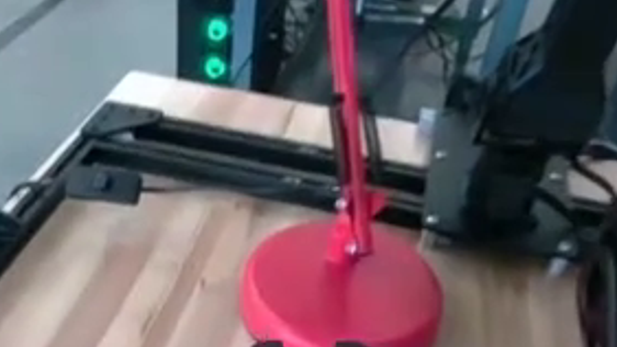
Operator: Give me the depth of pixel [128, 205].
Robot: Its depth is about 56.6 centimetres.
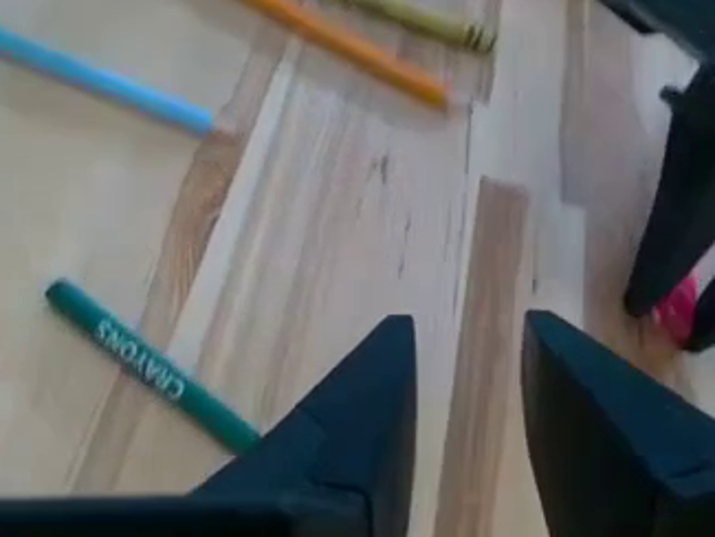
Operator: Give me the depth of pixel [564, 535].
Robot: Its depth is about 8.4 centimetres.
